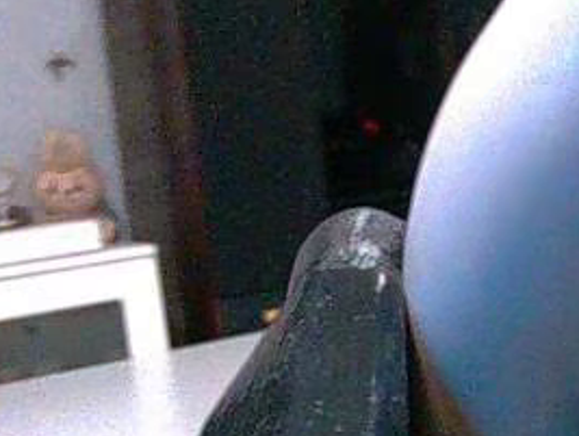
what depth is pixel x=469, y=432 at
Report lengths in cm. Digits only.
7.2
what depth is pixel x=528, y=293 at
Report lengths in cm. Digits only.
6.5
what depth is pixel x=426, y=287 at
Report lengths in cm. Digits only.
7.1
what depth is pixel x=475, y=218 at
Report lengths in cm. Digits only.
6.6
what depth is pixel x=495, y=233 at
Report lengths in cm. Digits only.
6.5
